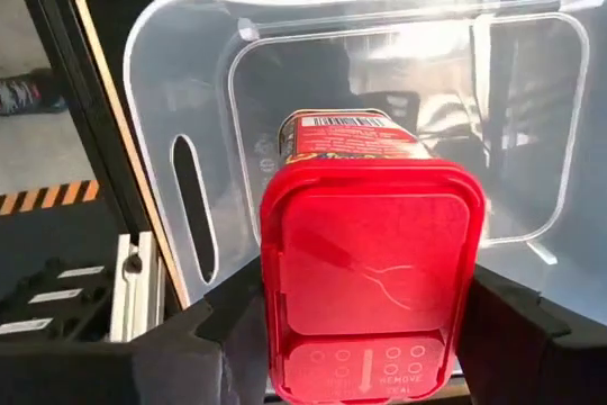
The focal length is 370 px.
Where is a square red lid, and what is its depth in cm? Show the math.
Position in the image: (371, 280)
Endpoints: (265, 281), (469, 280)
Span in the image = sqrt((469 - 265)^2 + (281 - 280)^2) = 204 px
True span ≈ 4.6 cm
Distance from the camera = focal length * true span / span in the image = 370 * 4.6 / 204 = 8.3 cm
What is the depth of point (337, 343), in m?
0.09
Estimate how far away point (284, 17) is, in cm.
16.7
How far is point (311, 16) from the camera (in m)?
0.17
